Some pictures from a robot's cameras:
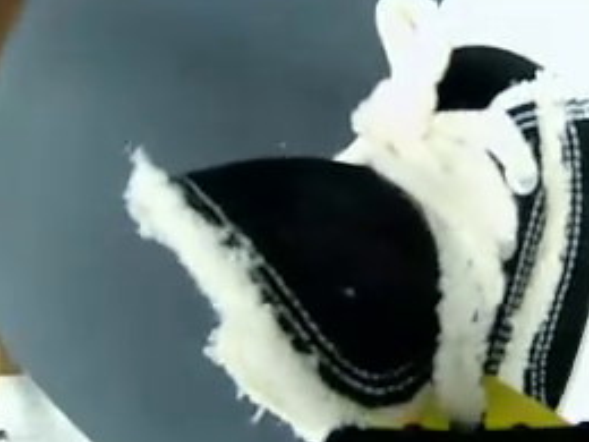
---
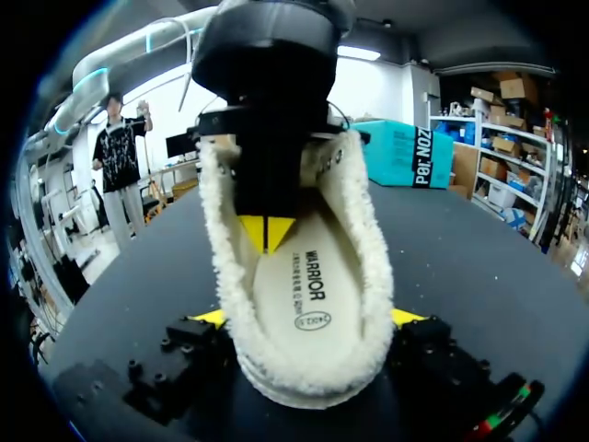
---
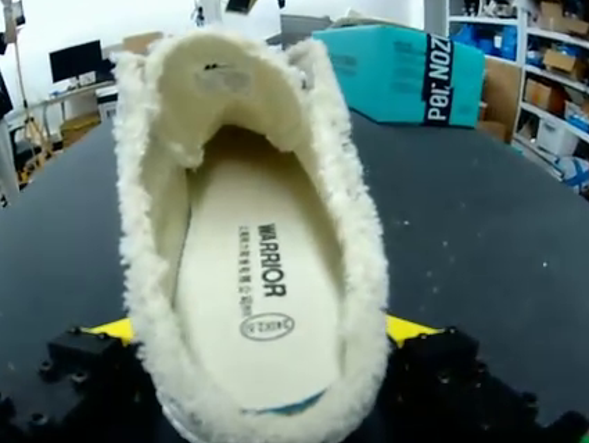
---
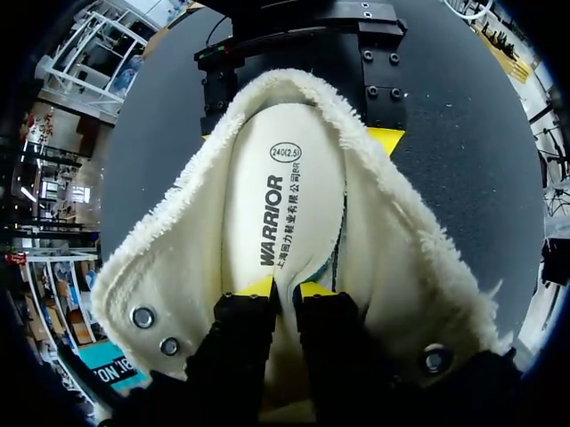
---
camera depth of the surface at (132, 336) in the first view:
31.2 centimeters
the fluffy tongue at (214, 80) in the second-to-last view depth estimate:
10.2 centimeters
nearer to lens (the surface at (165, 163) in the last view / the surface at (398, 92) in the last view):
the surface at (398, 92) in the last view
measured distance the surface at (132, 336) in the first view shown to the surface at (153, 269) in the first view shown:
5.1 centimeters
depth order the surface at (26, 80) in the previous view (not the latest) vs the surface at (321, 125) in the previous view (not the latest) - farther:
the surface at (26, 80) in the previous view (not the latest)
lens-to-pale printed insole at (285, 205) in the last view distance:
9.9 centimeters
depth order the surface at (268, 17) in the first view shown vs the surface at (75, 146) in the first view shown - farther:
the surface at (75, 146) in the first view shown
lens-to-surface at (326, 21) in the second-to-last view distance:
267.3 centimeters
